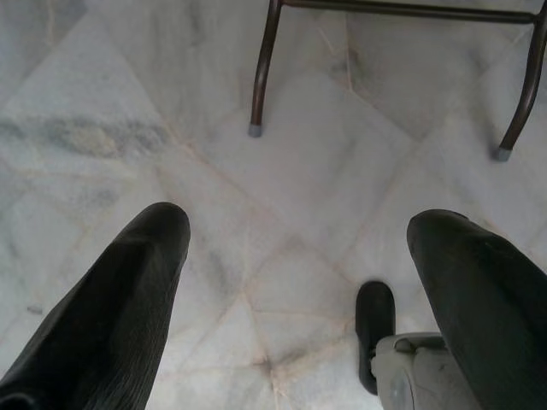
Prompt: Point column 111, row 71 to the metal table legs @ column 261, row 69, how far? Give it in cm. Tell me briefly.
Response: Roughly 33.8 centimeters in a straight line.

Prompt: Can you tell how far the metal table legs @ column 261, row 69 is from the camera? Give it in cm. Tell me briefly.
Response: 59.1 centimeters from the camera.

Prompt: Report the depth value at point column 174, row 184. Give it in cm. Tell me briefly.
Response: 67.3 centimeters or so.

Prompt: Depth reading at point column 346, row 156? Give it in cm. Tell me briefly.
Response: 65.6 centimeters or so.

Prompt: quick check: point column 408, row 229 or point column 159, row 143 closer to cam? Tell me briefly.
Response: Point column 408, row 229 is in front.

